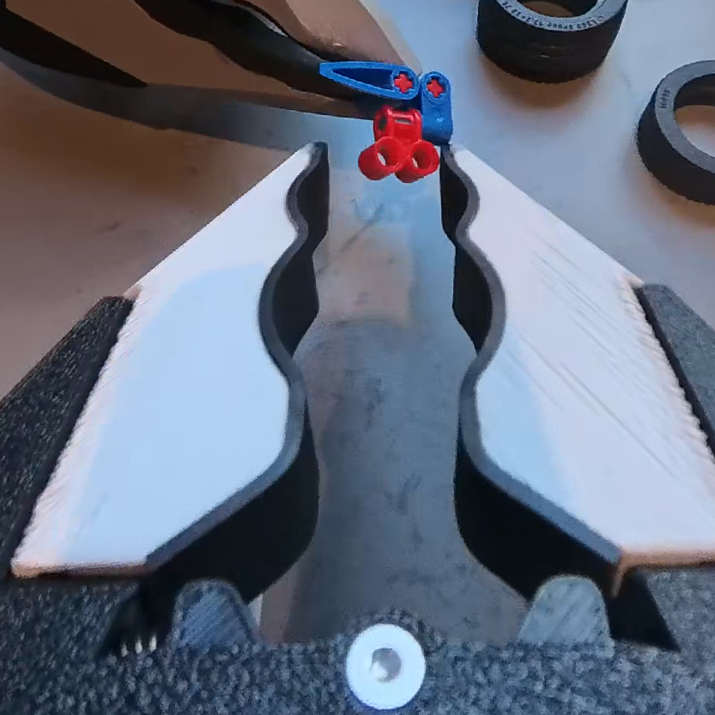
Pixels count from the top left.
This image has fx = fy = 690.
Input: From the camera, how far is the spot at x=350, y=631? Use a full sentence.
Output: From the lens, the spot at x=350, y=631 is about 0.160 metres away.
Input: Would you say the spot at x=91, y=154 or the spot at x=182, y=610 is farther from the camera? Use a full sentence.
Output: For the spot at x=91, y=154 versus the spot at x=182, y=610, the deeper object is the spot at x=91, y=154.
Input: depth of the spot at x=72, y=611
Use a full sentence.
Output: From the lens, the spot at x=72, y=611 is about 0.065 metres away.
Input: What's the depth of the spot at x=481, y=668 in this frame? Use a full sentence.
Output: From the viewpoint of this photo, the spot at x=481, y=668 is 0.057 metres away.
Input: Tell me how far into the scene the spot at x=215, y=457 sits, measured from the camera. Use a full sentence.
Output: Looking through the camera, the spot at x=215, y=457 is about 0.076 metres away.
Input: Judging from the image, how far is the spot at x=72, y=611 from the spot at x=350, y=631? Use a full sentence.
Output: The 3D distance between the spot at x=72, y=611 and the spot at x=350, y=631 comes to 0.103 metres.
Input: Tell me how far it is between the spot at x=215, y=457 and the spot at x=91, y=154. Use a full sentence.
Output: The distance of the spot at x=215, y=457 from the spot at x=91, y=154 is about 0.155 metres.
